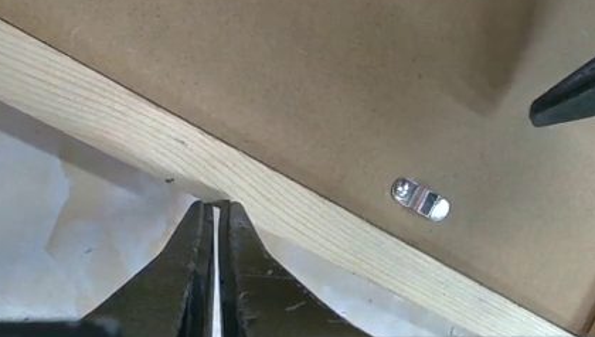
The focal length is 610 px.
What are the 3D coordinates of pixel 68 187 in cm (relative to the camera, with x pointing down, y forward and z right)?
(0.5, 14.7, -5.7)

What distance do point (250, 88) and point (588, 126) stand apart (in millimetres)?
131

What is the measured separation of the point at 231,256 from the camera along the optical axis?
0.106 metres

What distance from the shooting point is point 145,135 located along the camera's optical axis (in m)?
0.135

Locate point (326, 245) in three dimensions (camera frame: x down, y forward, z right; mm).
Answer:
(21, 168, 7)

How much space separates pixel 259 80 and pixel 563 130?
0.117 meters

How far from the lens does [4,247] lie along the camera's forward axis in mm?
142

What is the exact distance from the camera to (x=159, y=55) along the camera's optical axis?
14.2 centimetres

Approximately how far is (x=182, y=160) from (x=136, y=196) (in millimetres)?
24

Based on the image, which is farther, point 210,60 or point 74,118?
point 210,60

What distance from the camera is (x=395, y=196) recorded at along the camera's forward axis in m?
0.188

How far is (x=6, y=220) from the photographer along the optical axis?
0.141m

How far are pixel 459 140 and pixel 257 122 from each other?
7.1 centimetres

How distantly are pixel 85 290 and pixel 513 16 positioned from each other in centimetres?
14.9

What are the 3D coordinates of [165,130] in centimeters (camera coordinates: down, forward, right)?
(-0.9, 13.7, -3.0)

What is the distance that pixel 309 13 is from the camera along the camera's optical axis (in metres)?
0.159

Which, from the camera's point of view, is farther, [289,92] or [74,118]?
[289,92]

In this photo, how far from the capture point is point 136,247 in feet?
0.527

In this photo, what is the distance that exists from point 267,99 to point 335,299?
0.074 metres

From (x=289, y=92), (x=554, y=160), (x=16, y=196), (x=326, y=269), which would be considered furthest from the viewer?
(x=554, y=160)

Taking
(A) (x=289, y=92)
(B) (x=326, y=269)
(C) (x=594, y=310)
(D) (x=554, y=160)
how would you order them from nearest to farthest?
(A) (x=289, y=92) < (B) (x=326, y=269) < (D) (x=554, y=160) < (C) (x=594, y=310)

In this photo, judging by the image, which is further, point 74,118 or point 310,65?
point 310,65

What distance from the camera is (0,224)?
0.461 feet
